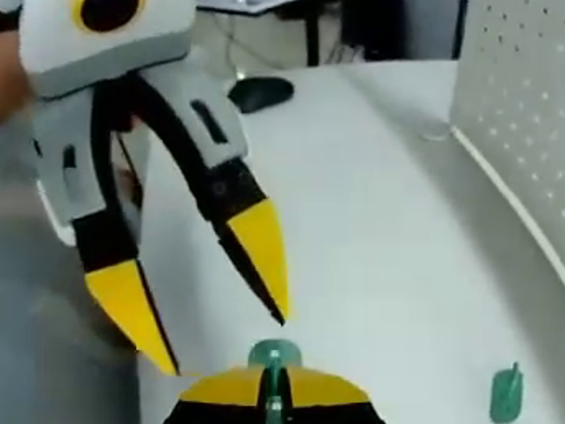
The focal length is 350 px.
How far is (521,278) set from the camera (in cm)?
26.2

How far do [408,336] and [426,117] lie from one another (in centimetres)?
31.8

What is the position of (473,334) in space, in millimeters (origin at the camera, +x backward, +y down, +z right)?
(-234, 97, 151)

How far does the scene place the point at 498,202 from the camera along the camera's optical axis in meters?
0.326

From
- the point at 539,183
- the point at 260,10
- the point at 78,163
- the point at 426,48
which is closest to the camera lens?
the point at 78,163

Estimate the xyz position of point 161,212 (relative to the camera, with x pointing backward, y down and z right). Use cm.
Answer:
(-34.0, 0.1, -12.2)

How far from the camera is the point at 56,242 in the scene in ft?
0.785

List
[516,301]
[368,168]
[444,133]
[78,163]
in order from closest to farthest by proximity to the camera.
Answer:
1. [78,163]
2. [516,301]
3. [368,168]
4. [444,133]

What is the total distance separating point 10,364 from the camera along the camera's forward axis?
0.162m

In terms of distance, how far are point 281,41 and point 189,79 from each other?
2748mm

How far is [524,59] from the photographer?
0.254 meters

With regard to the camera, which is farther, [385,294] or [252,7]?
[252,7]

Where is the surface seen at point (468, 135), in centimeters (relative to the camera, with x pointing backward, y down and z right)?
(-38.2, -9.4, 23.2)

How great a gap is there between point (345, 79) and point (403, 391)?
1.516 feet

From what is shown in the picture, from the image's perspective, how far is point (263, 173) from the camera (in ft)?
1.224

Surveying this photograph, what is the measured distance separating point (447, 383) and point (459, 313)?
6.2 centimetres

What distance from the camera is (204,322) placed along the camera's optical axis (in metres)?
0.257

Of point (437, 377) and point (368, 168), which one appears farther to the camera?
point (368, 168)

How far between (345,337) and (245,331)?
0.246 feet

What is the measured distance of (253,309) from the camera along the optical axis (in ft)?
0.866

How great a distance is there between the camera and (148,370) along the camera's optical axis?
0.228 metres

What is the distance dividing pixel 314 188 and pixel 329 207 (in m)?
0.031

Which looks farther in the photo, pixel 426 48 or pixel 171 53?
pixel 426 48
